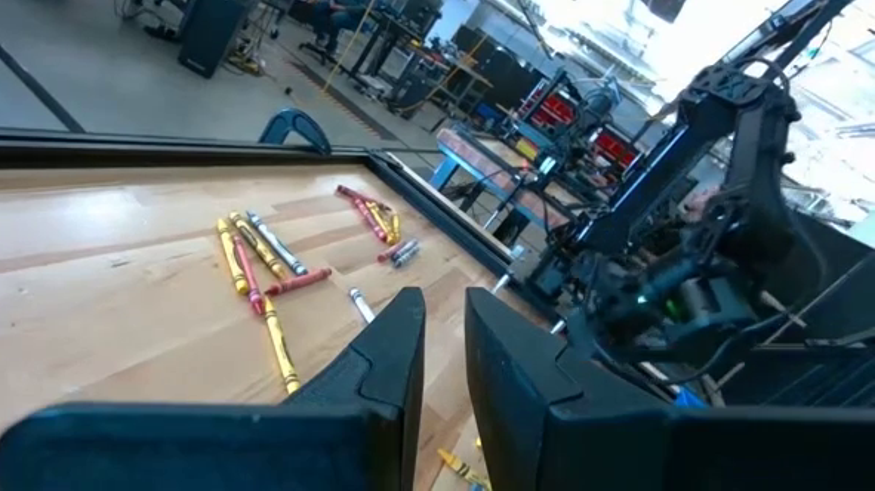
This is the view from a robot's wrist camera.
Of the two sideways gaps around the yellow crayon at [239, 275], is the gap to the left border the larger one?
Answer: no
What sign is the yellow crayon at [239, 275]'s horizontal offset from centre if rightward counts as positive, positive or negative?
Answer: negative
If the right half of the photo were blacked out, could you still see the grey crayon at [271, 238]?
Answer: yes
